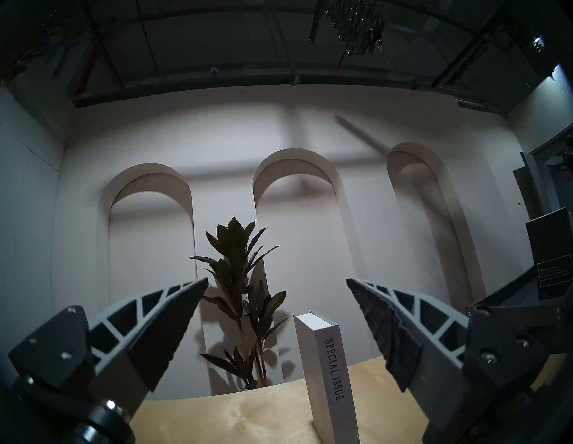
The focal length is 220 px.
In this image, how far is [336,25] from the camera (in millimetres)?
1082

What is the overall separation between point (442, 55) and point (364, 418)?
595.6 cm

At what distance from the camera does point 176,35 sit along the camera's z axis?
2837 millimetres

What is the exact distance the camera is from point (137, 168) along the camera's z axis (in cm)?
175.9

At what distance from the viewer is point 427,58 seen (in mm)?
3670

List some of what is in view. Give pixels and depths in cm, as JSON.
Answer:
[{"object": "grey book", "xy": [328, 378], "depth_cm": 29.3}]

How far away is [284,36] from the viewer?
237.7 centimetres

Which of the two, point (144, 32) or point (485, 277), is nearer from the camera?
point (485, 277)

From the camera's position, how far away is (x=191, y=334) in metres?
1.56

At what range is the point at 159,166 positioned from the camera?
1782 millimetres

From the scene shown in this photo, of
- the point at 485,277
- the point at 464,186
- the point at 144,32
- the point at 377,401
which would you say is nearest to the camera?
the point at 377,401

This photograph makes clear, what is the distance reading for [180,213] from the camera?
1835mm

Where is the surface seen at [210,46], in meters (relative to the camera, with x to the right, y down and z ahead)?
(-1.154, -2.850, 3.161)

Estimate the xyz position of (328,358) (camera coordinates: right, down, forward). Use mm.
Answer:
(70, 202, 301)

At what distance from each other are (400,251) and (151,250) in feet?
6.85

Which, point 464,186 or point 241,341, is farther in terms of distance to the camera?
point 464,186

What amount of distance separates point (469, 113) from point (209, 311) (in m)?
4.40

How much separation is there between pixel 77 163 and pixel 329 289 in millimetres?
2477
